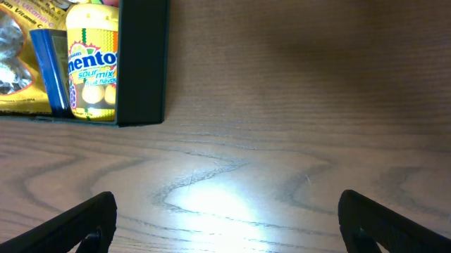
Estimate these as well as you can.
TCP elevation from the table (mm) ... 146
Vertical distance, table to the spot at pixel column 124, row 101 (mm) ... 73
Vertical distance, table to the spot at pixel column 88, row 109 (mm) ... 77
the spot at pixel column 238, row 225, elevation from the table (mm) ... 0
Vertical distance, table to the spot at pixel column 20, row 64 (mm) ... 57
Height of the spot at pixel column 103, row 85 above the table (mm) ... 77
